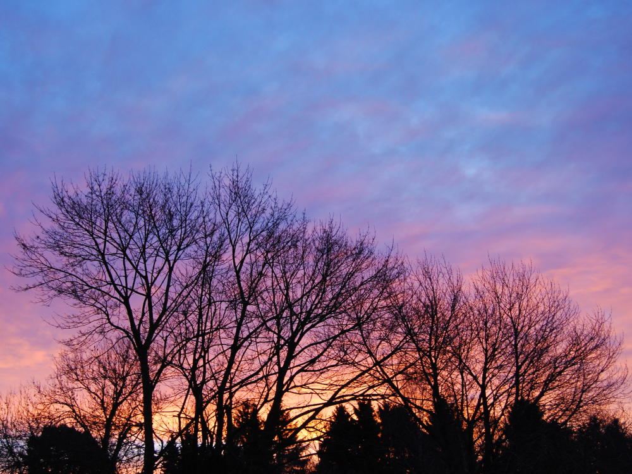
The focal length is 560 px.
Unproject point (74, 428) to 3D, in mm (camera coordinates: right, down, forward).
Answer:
(-8156, 6450, 19062)

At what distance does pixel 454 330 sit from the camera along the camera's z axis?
72.3 ft

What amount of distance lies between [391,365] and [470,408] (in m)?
9.05

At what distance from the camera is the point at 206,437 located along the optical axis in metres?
14.8

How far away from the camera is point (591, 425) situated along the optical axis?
23.4 metres

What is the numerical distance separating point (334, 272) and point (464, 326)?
859 centimetres

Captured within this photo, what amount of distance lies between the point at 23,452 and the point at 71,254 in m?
13.2

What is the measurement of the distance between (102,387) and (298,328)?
323 inches

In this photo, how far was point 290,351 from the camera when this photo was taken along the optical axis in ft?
51.2

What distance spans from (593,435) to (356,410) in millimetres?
13699

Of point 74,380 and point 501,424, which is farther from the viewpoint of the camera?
point 501,424

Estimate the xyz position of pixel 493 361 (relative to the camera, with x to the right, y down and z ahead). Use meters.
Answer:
(7.06, 4.95, 22.50)

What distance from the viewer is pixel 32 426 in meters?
22.8

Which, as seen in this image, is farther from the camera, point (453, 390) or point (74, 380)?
point (453, 390)

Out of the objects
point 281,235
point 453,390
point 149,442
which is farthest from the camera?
point 453,390

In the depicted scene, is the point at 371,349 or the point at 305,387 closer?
the point at 305,387

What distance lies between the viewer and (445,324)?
71.7ft

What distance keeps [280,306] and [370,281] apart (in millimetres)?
2690

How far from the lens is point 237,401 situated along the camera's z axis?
15414 millimetres

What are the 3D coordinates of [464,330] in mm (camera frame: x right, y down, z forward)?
(5902, 3712, 22500)

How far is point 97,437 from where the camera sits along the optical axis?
62.7 feet

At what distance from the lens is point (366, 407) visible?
18.0 meters

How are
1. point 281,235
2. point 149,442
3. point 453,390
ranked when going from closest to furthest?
point 149,442, point 281,235, point 453,390
